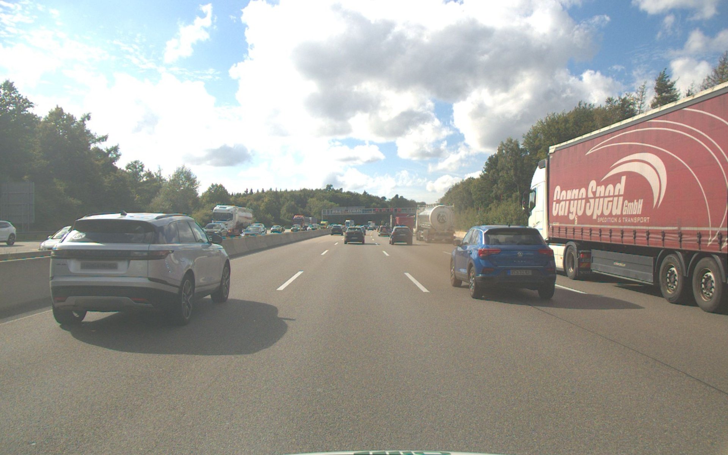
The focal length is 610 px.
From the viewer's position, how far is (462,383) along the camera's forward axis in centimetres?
602

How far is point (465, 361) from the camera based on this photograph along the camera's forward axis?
7038 millimetres

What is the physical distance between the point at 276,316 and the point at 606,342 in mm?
5225

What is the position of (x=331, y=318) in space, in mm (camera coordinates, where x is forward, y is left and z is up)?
(10294, 644, -1511)

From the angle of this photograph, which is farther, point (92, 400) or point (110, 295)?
point (110, 295)

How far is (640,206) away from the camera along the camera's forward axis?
46.3 ft

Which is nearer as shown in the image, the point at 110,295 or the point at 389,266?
the point at 110,295

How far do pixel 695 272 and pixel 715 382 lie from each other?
6.70 metres

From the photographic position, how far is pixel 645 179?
45.4ft

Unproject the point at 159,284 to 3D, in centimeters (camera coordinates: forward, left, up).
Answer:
(785, 269, -74)

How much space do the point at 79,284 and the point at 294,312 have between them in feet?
14.8

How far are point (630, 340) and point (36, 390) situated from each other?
284 inches

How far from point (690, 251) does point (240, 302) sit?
8990 mm

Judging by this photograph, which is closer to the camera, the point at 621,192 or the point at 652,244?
the point at 652,244

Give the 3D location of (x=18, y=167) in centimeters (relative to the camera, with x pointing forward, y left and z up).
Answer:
(6847, 3938, 597)

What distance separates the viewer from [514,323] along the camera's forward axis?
385 inches

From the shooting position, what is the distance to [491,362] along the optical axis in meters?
6.96

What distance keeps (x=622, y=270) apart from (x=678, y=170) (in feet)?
11.2

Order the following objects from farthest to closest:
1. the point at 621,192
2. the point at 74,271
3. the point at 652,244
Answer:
the point at 621,192 → the point at 652,244 → the point at 74,271

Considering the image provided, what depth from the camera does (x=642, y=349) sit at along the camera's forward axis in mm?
7763

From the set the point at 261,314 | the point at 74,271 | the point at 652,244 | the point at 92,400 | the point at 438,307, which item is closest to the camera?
the point at 92,400

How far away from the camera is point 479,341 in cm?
828

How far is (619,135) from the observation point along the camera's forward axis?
1532cm
